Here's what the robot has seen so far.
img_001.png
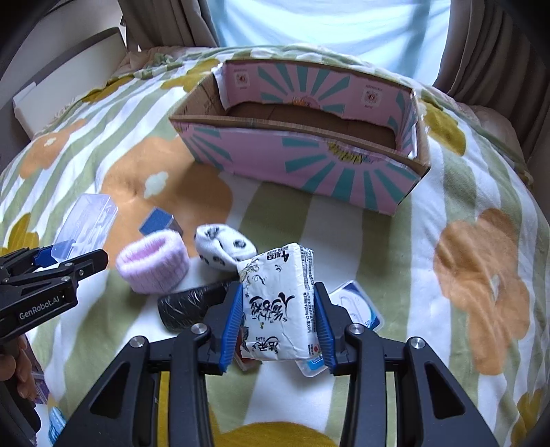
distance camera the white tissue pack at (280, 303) about 10.1 centimeters
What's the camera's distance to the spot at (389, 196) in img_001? about 20.1 centimeters
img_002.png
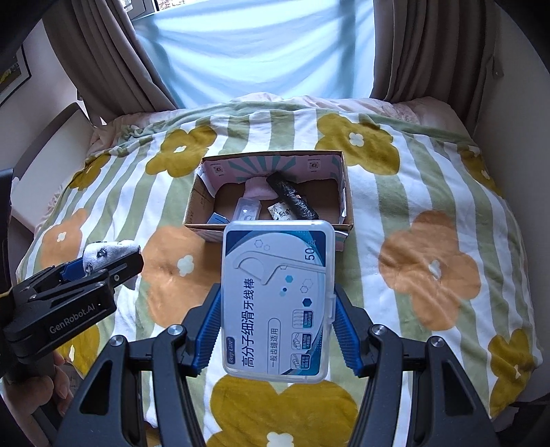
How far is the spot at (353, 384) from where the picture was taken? about 26.5 centimeters
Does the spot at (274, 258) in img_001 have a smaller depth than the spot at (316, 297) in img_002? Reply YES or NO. NO
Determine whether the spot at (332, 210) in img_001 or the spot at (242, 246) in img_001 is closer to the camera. the spot at (242, 246) in img_001
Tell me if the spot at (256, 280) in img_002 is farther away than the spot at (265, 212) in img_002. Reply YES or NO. NO
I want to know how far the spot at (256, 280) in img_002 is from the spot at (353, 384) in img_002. about 31.3 centimeters
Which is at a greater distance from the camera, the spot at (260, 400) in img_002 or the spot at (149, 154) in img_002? the spot at (149, 154) in img_002
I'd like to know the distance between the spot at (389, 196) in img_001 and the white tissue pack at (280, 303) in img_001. about 17.2 centimeters
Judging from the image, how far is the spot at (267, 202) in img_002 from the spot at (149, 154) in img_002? about 52.4 centimeters
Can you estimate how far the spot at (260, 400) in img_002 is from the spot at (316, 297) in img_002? about 29.0 centimeters
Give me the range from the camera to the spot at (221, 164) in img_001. about 25.7 centimeters
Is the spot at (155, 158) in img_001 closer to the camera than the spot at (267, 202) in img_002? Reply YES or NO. YES
